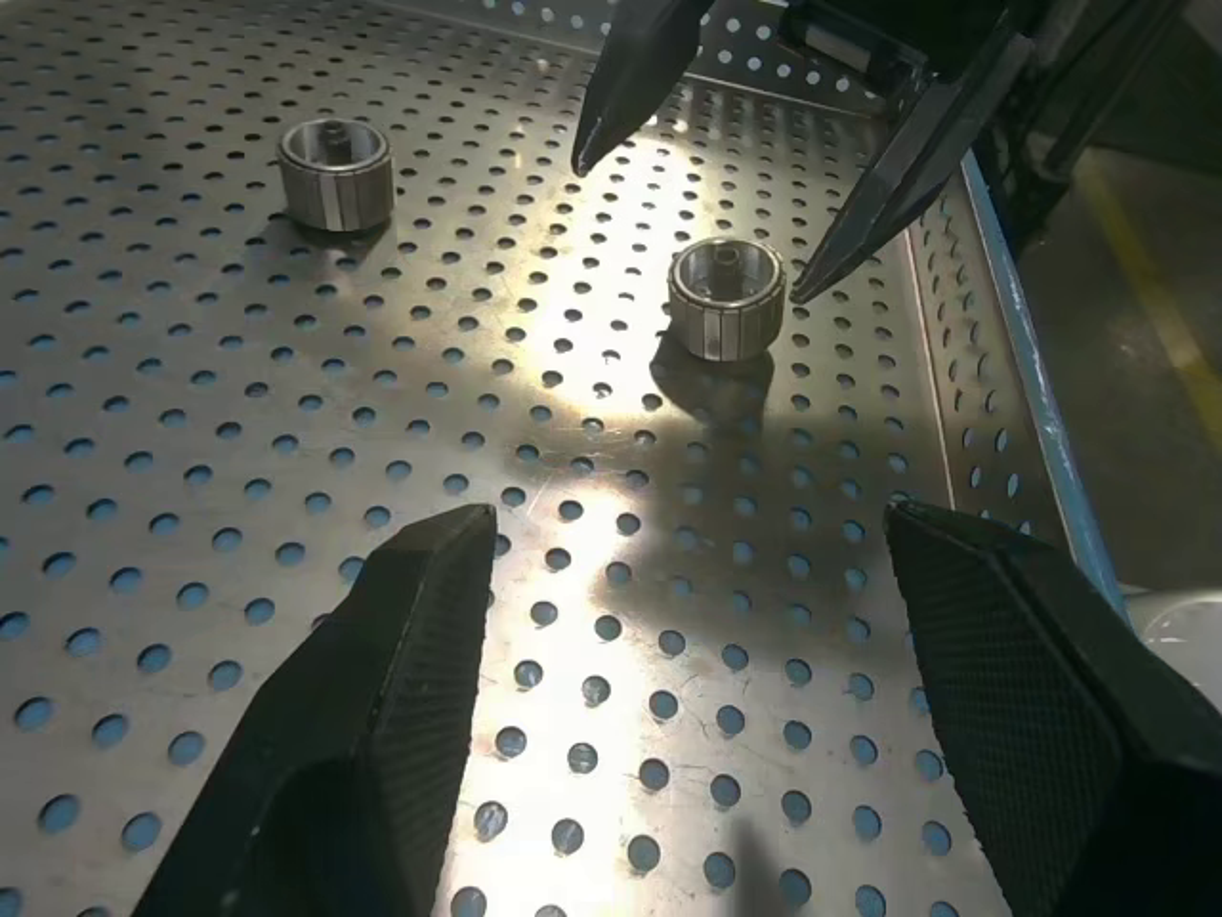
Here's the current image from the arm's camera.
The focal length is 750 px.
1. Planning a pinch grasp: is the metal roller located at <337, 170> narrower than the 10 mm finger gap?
no
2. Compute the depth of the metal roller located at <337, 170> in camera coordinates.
22.9 cm
